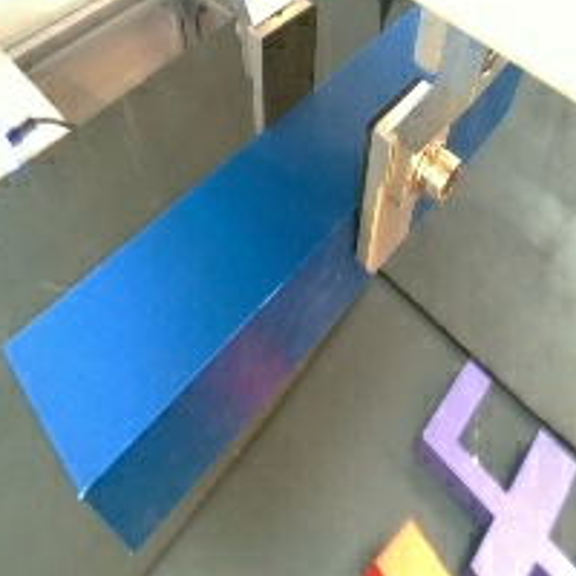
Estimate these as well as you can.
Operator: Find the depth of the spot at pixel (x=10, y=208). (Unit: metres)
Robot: 0.255
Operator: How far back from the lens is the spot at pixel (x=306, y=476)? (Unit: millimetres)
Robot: 343
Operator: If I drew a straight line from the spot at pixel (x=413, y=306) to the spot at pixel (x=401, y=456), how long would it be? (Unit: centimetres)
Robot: 10.9
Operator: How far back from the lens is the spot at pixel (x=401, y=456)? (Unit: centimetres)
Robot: 35.0
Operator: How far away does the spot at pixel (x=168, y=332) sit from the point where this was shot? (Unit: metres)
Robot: 0.120
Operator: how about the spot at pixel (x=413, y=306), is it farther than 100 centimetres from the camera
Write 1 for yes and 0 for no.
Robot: 0
